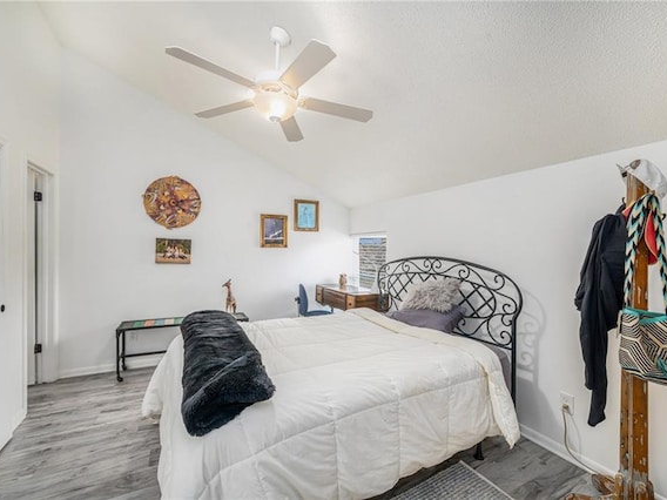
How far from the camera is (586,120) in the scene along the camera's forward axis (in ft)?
5.63

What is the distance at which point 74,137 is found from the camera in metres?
3.04

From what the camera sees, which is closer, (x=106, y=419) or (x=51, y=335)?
(x=106, y=419)

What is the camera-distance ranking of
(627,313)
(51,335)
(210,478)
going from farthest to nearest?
1. (51,335)
2. (627,313)
3. (210,478)

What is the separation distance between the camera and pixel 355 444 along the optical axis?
4.44ft

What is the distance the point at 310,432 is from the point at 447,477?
111cm

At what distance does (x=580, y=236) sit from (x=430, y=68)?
4.64 feet

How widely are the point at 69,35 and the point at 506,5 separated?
3.73 m

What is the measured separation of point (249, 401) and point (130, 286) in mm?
2871

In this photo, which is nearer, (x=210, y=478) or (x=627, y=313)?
(x=210, y=478)

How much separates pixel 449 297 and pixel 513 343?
55cm

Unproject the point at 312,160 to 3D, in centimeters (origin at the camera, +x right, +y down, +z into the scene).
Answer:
(-25, -105, 350)

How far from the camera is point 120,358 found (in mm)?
3113

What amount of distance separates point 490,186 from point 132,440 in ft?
11.0

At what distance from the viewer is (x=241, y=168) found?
380 cm

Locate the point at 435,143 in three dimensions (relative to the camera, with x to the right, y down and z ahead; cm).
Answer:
(79, -84, 239)

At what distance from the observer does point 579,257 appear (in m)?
1.97

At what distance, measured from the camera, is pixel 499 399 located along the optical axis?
1.80 m

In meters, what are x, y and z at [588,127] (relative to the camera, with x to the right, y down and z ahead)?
(1.44, -0.70, 1.75)

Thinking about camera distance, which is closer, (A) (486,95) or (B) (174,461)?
(B) (174,461)

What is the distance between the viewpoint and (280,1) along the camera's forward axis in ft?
5.68

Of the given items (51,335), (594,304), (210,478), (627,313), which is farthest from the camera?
(51,335)

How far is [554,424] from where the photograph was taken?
2089 millimetres
